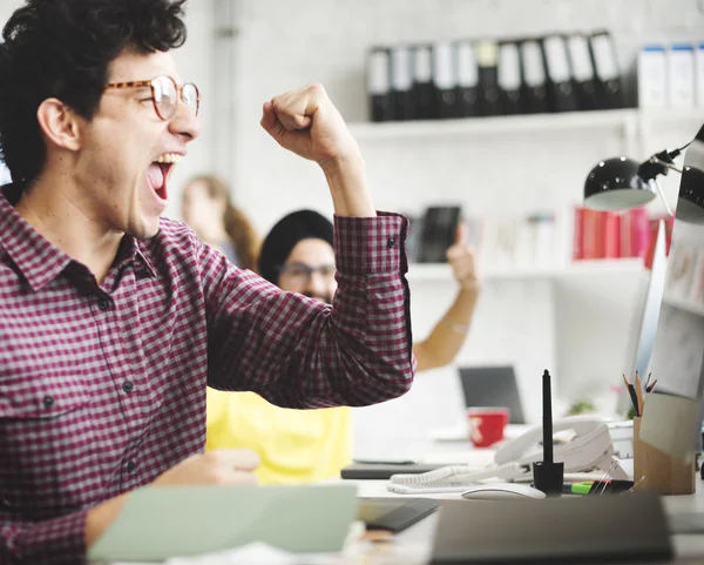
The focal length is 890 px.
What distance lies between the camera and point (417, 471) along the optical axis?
4.71 ft

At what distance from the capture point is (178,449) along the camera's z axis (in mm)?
1219

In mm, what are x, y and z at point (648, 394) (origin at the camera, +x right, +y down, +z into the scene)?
(373, 140, 1127)

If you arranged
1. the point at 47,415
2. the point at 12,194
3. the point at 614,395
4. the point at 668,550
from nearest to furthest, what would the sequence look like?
the point at 668,550 < the point at 47,415 < the point at 12,194 < the point at 614,395

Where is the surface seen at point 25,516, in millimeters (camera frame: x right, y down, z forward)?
(-385, 275, 1053)

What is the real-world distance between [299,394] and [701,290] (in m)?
0.59

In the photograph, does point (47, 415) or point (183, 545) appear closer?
point (183, 545)

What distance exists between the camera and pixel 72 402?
1.07 meters

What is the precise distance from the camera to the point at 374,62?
389 centimetres

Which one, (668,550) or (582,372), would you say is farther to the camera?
(582,372)

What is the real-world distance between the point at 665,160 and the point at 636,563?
3.21 ft

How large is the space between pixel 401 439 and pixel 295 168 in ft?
4.41

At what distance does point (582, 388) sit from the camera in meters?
3.83

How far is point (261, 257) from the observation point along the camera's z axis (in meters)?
2.44

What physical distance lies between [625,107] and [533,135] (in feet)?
1.35

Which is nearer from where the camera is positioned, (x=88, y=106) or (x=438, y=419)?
(x=88, y=106)

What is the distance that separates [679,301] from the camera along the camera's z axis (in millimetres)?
1073

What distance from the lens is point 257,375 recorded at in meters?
1.32

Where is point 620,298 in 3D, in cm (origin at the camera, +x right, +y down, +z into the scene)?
(116, 7, 387)

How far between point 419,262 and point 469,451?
190 cm

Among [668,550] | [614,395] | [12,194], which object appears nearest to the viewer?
[668,550]

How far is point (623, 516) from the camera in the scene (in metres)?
0.69

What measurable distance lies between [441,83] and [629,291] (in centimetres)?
121
